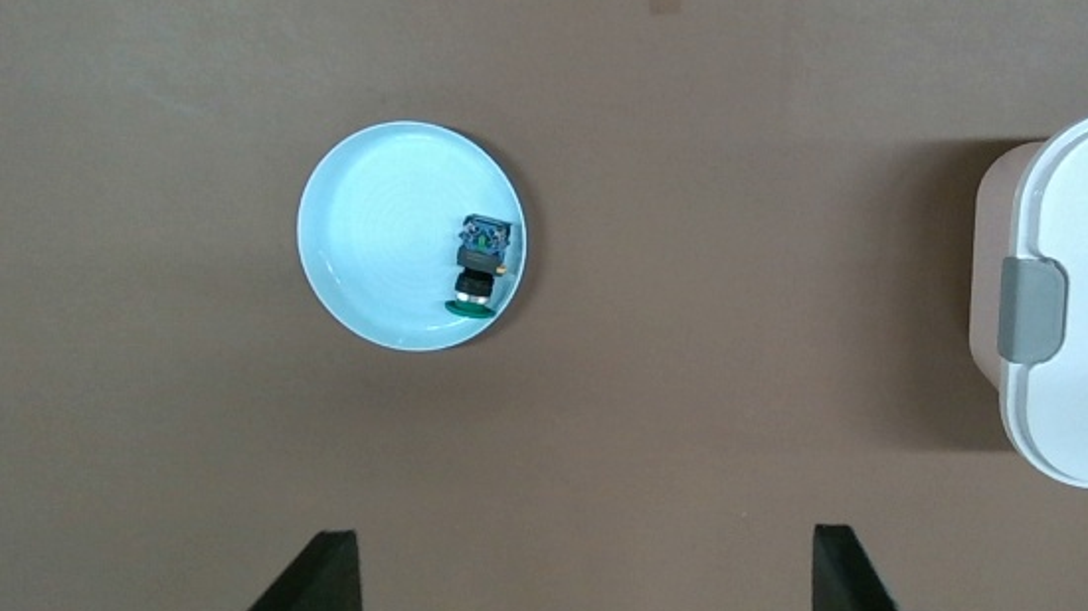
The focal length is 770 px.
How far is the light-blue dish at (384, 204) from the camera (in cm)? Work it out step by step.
Real size ≈ 18.2 cm
Edge pixels: (297, 235), (525, 235)
Apparent size = 525 − 297 = 228 px
Distance = focal length × real size ÷ apparent size = 770 × 18.2 ÷ 228 = 61.5 cm
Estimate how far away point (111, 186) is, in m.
0.63
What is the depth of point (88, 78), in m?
0.61
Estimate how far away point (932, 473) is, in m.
0.63
